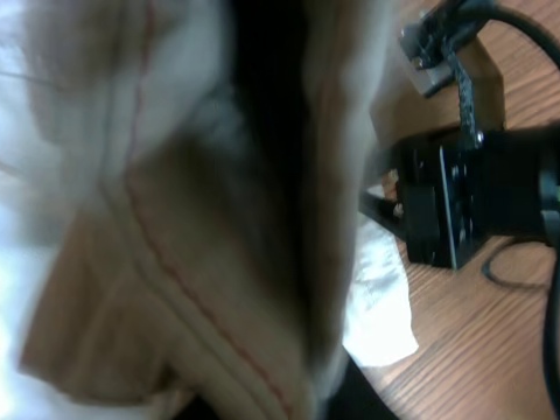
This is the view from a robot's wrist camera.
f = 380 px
The depth of the spot at pixel (x=74, y=132) is 22cm.
The straight-line distance between the spot at pixel (x=533, y=342) and the spot at pixel (x=58, y=162) is 42cm.
Measured from the camera, the spot at pixel (x=540, y=236) is 17cm away.
Seen from the camera, the spot at pixel (x=147, y=139) lies at a depth of 23cm.
A string stretched from the spot at pixel (x=537, y=104) to the spot at pixel (x=74, y=132) would measure 35cm.
